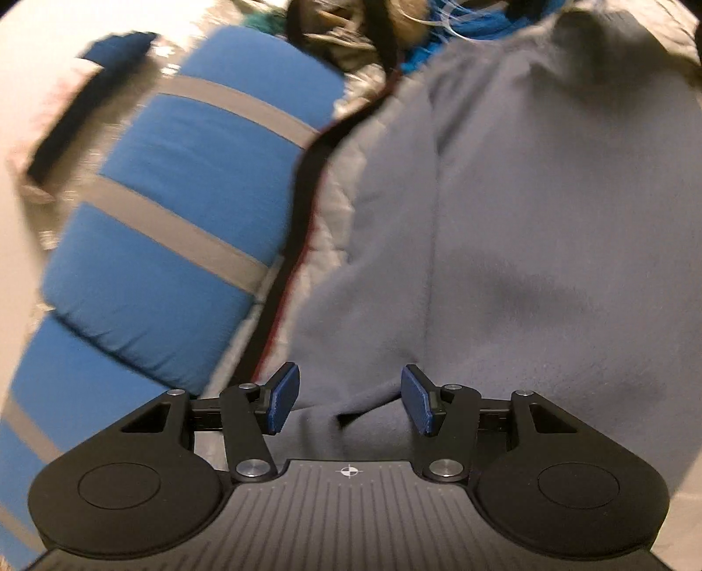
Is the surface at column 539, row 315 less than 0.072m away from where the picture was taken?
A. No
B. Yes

A

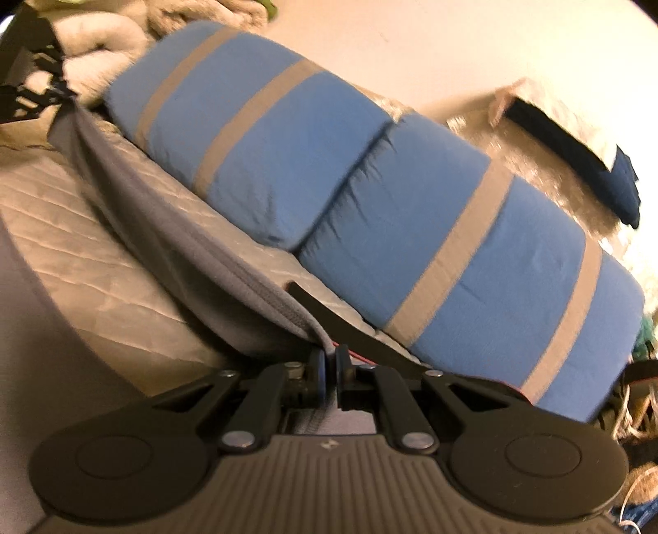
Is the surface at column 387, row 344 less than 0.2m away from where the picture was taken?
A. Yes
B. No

B

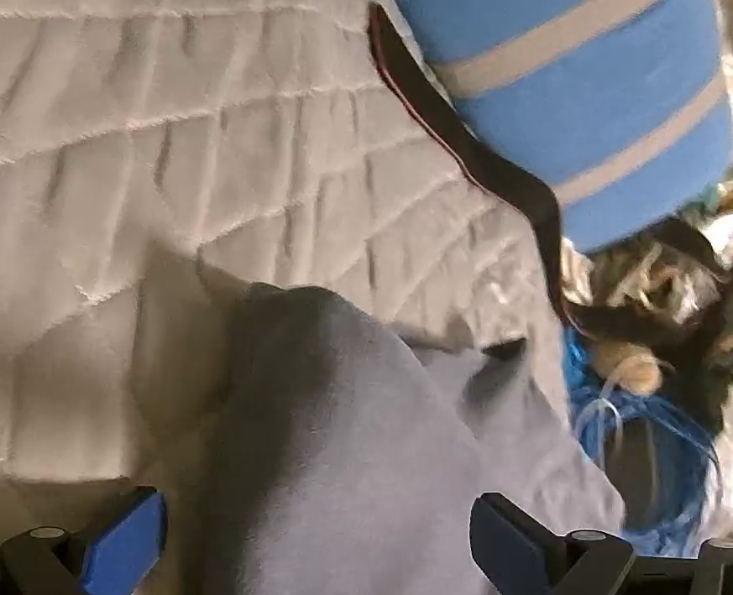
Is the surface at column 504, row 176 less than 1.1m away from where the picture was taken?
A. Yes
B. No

A

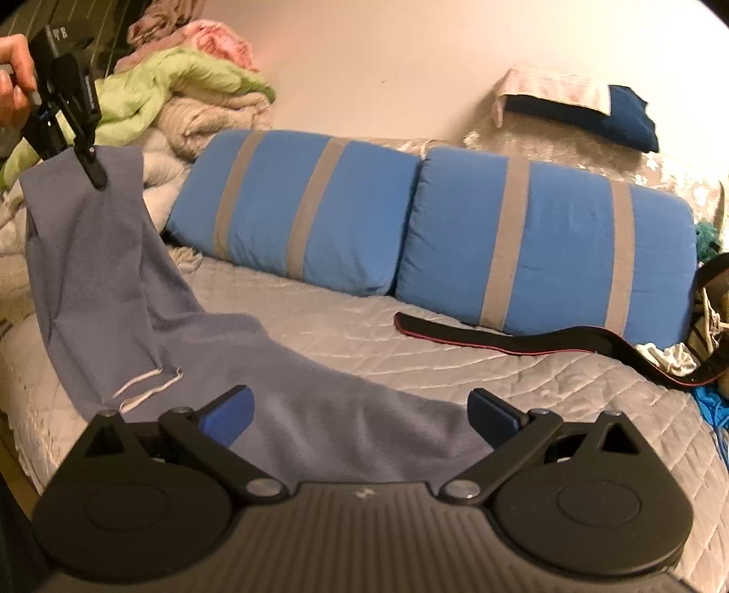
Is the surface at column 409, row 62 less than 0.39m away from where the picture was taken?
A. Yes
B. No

B

